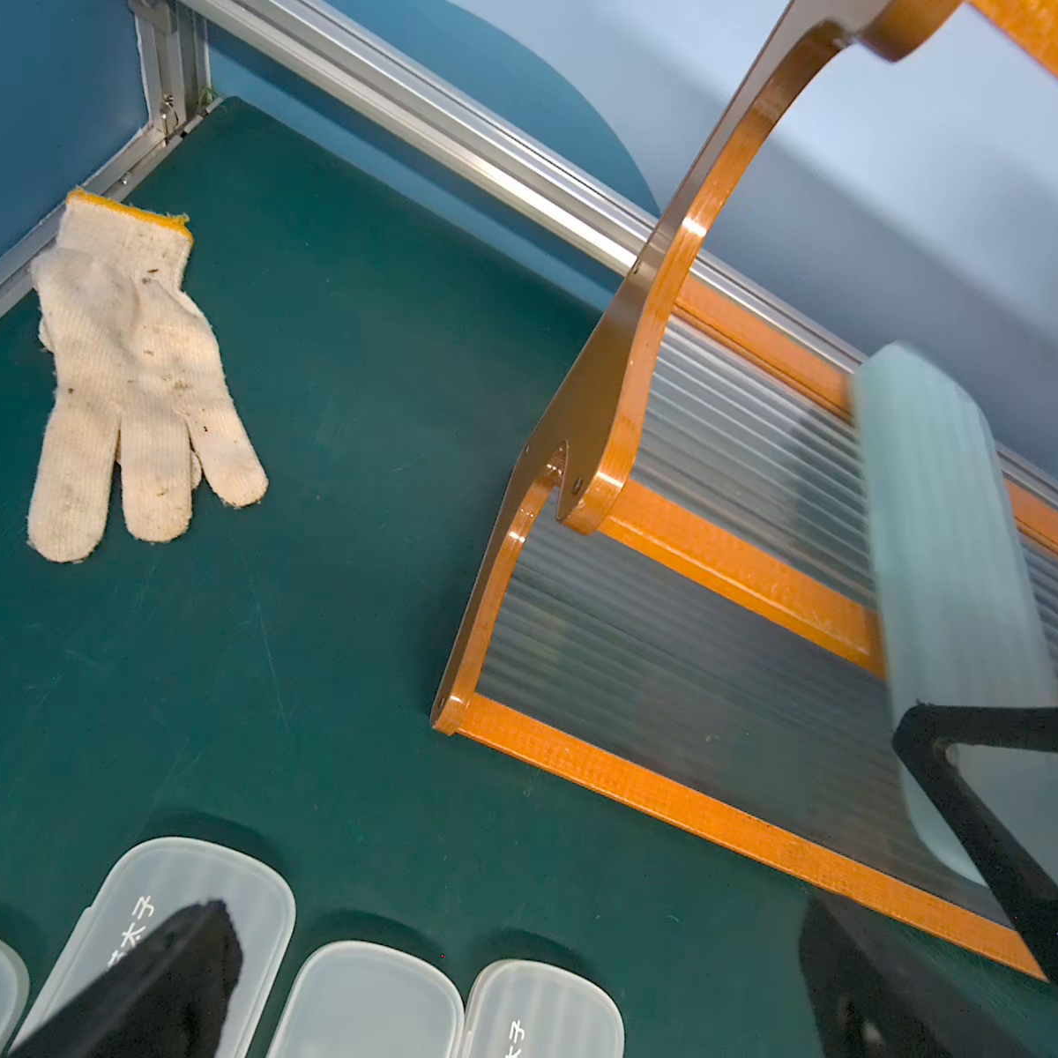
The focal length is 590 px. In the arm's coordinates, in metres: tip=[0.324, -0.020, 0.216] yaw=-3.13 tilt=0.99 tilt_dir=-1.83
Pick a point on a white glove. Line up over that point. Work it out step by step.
White glove: pixel (134, 367)
Going straight down, the gripper lands at: (347, 897)
Error right in the image ~ -0.140 m
Error up in the image ~ 0.232 m
Image right, in the arm's axes = (cos(yaw), sin(yaw)) = (cos(-3.13), sin(-3.13)) = (-1.000, -0.012)
Image up, in the arm's axes = (-sin(yaw), cos(yaw)) = (0.012, -1.000)
Move = error right * image right + error up * image up = -0.140 * (-1.000, -0.012) + 0.232 * (0.012, -1.000) = (0.143, -0.230) m
New position = tip + move = (0.324, -0.020) + (0.143, -0.230) = (0.467, -0.250) m
Length of the move = sqrt(0.143**2 + (-0.230)**2) = 0.271 m
Lined up before the move (within 0.02 m)? 0.271 >= 0.02, so no
